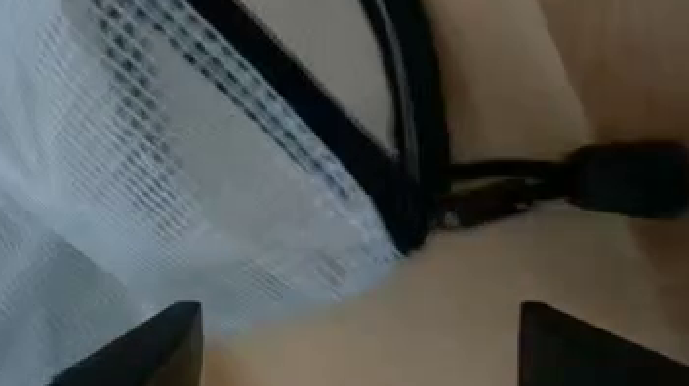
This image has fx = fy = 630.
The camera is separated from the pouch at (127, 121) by 4.7 inches.
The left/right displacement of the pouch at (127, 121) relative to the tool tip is 1.6 inches to the left.
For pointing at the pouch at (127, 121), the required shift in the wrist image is up.
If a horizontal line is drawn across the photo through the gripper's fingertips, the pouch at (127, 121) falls above it.
